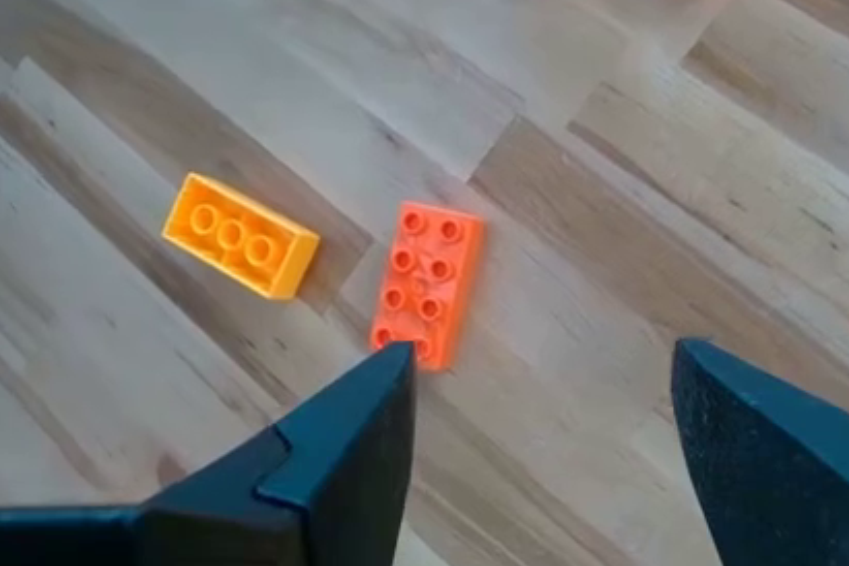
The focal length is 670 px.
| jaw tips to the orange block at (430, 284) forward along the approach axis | 15.5 centimetres |
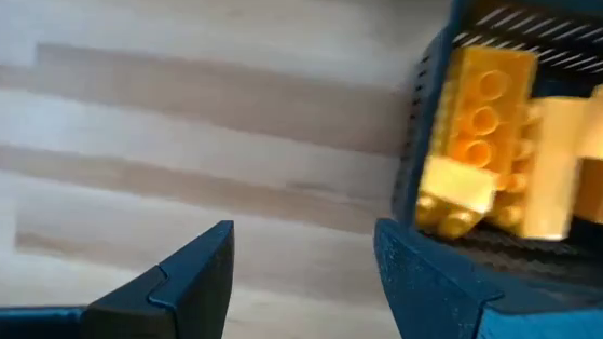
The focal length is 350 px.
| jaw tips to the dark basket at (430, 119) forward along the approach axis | 3.6 centimetres |
